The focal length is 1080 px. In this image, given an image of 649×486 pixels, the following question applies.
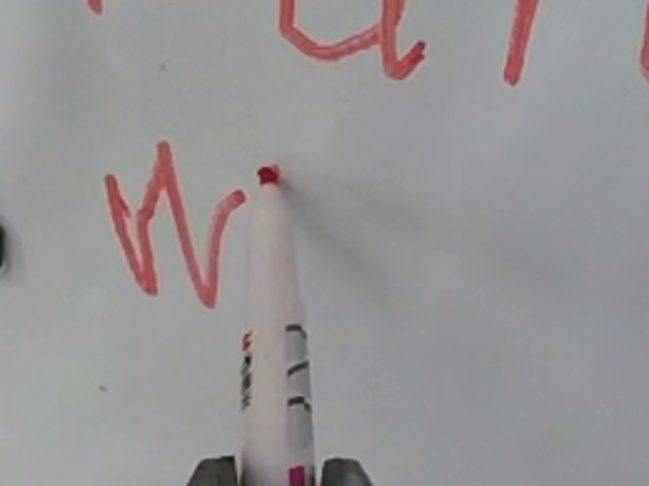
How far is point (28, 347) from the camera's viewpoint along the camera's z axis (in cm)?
23.9

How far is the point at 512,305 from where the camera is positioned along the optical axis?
19.7 centimetres

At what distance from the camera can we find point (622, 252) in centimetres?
18.5

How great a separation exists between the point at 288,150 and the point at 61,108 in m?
0.04

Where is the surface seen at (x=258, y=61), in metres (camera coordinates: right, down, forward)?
(-0.011, -0.030, 0.184)

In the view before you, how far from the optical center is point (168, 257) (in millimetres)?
214

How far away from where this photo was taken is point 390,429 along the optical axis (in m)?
0.22

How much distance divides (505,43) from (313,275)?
6.0 cm

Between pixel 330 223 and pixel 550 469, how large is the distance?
0.07 metres

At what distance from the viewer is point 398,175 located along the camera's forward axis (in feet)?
0.62

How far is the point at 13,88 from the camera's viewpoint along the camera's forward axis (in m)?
0.20

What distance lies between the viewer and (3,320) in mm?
236

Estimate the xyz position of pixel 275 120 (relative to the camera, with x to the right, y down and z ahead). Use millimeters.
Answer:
(-8, -21, 190)

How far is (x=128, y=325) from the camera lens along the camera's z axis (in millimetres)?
226

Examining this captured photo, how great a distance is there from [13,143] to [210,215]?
0.04 m

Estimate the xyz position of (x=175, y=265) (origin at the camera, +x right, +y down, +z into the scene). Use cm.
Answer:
(-2.9, 0.5, 21.4)
